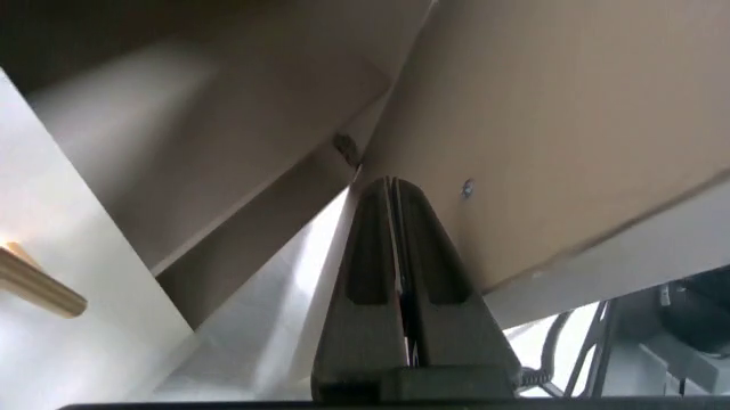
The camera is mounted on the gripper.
**Question:** Find the distance between the spot at pixel (x=295, y=97) and the camera.
**Answer:** It's about 440 millimeters away.

**Question:** how far away is the spot at pixel (x=207, y=100) from the camera in this shot
**Answer:** Looks like 402 millimeters.

**Question:** Camera distance of the spot at pixel (x=340, y=172)?
**Answer:** Around 710 millimeters.

**Question:** The spot at pixel (x=241, y=104) nearer to the lens than the spot at pixel (x=533, y=123)? (Y/N)
**Answer:** N

**Question:** what depth is the spot at pixel (x=298, y=137) at
**Answer:** Somewhere near 420 millimeters.

**Question:** Depth reading at the spot at pixel (x=169, y=147)?
**Answer:** The camera is 368 millimeters from the spot at pixel (x=169, y=147).

